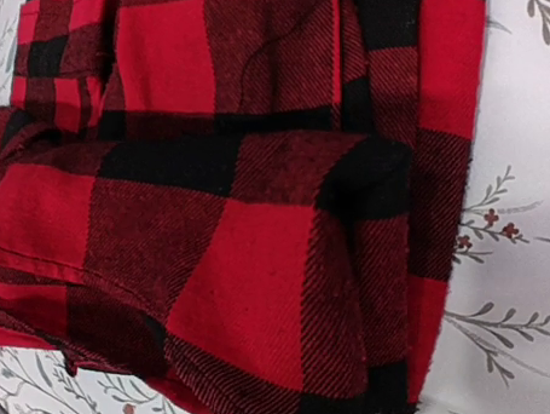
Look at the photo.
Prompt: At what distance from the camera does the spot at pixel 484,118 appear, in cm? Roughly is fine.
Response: About 10 centimeters.

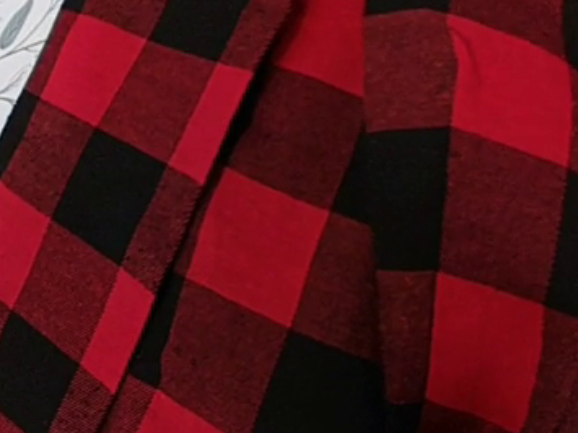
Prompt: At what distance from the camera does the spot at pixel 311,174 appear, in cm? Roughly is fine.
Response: About 17 centimeters.

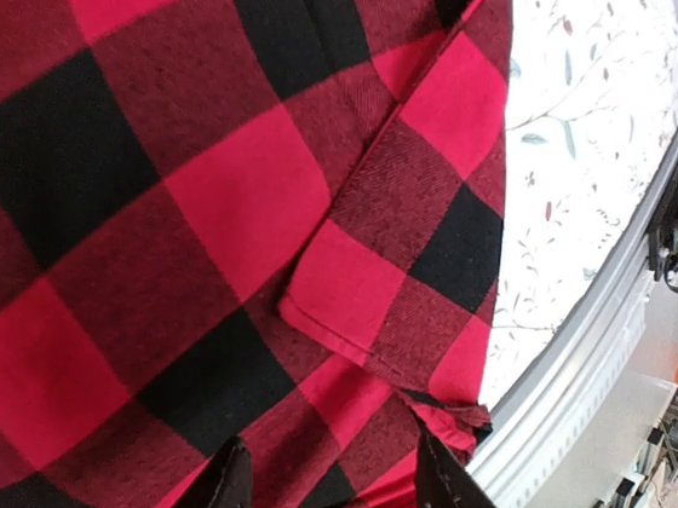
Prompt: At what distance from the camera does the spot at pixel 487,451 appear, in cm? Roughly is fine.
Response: About 21 centimeters.

